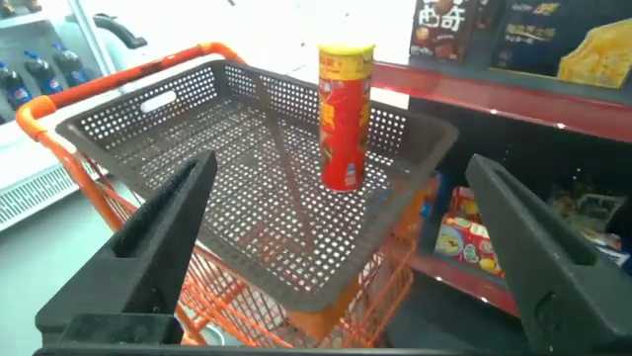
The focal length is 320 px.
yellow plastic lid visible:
yes
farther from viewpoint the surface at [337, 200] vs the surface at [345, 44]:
surface at [337, 200]
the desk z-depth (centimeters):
not in this picture
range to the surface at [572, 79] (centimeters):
46.9
